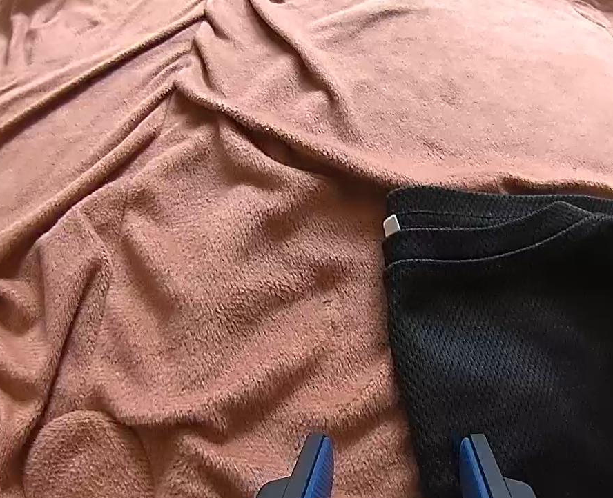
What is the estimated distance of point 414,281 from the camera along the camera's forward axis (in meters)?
0.134

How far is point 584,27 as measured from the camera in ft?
1.001

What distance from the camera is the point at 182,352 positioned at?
12.8 centimetres

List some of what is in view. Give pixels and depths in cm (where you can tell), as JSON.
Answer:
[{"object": "rust-pink blanket", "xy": [169, 244], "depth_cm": 15.2}, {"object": "folded black mesh garment", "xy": [562, 353]}]

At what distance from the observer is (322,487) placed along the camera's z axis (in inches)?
3.64

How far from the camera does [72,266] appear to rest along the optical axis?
0.143 metres

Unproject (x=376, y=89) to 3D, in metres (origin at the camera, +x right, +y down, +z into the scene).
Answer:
(0.032, -0.084, 0.208)

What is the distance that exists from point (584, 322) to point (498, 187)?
65mm

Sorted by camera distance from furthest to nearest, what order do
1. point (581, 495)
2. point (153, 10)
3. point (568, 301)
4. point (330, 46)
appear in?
point (153, 10)
point (330, 46)
point (568, 301)
point (581, 495)

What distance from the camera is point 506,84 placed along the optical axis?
224 millimetres

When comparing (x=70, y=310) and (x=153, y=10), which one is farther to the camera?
(x=153, y=10)

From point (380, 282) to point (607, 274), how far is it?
0.279 ft

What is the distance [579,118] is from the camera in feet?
0.706

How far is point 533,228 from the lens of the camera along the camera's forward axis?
13.7 centimetres

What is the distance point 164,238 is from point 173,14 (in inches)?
8.10

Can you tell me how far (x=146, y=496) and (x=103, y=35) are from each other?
291 mm

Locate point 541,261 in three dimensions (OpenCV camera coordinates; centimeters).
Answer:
(8.1, 0.2, 13.2)

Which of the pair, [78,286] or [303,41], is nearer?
[78,286]
